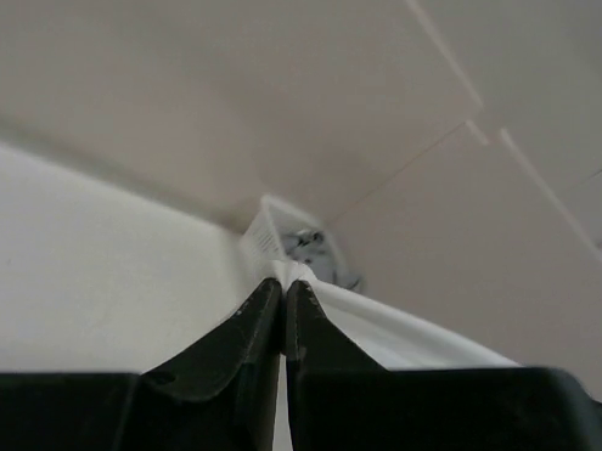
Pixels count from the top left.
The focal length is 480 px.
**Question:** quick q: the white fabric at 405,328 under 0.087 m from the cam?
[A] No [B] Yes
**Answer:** A

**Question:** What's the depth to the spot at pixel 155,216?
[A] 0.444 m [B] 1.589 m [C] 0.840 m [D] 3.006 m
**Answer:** C

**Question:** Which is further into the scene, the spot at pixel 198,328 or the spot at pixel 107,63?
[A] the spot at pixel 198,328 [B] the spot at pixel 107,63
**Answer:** A

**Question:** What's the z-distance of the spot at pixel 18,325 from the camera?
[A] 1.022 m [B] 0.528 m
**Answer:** B

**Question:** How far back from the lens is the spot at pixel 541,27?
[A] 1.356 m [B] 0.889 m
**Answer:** B

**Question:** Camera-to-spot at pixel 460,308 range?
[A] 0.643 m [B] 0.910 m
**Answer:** B

